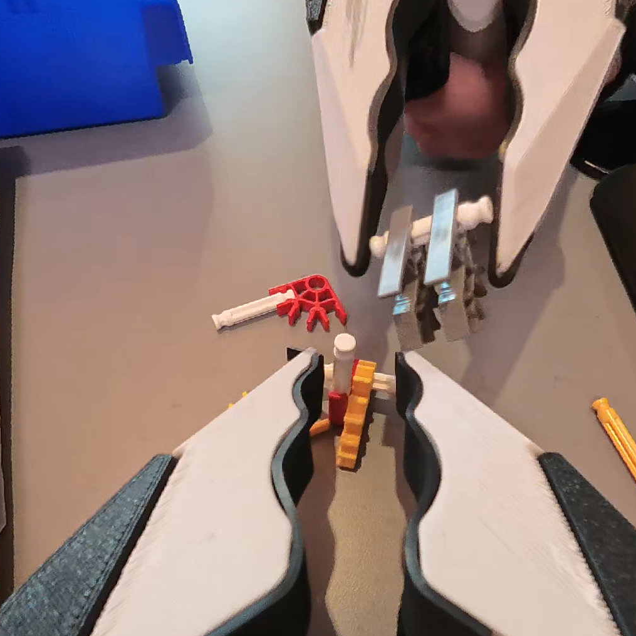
| distance camera to the spot at pixel (468, 27) | 18.1 cm |
| Euclidean the spot at pixel (492, 388)–the spot at pixel (131, 70) | 21.0 cm |
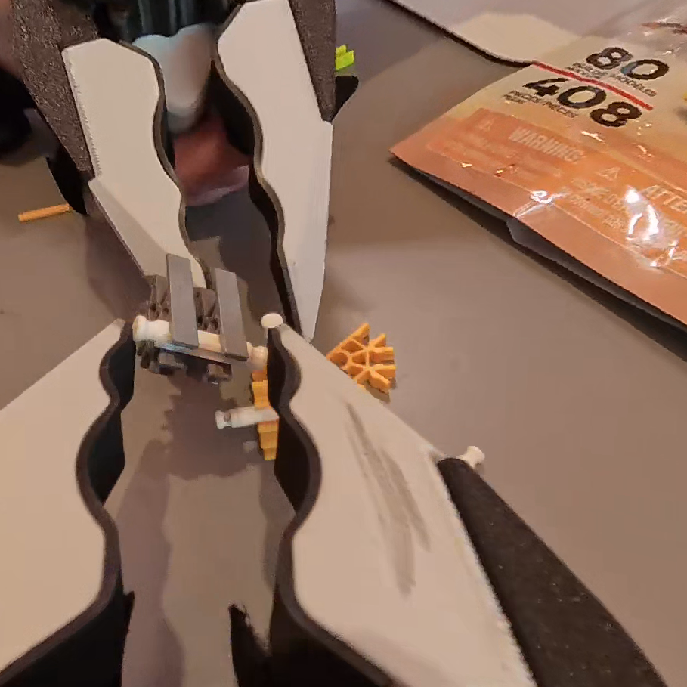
| distance camera to the spot at pixel (50, 554) | 6.8 cm |
| Euclidean the spot at pixel (50, 554)–the spot at pixel (75, 302) | 19.6 cm |
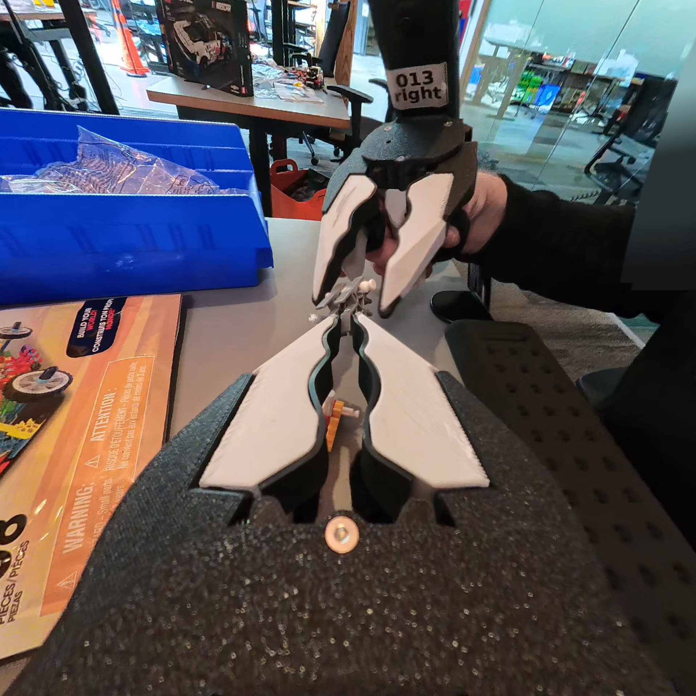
| distance camera to the spot at pixel (321, 180) | 177.9 cm |
| Euclidean the spot at pixel (510, 391)–the spot at pixel (404, 440) | 21.8 cm |
